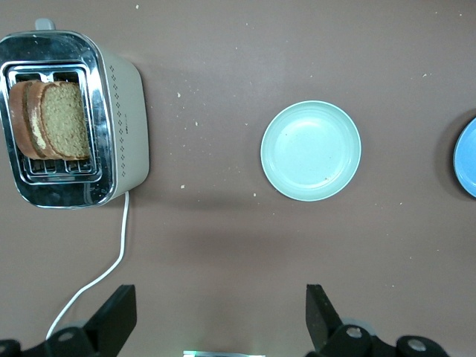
If someone accidentally deleted half the image and the blue plate at (311, 149) survived, which half went, right or left? left
Is less or more of the blue plate at (311, 149) found on the photo's right half than on its left half? more
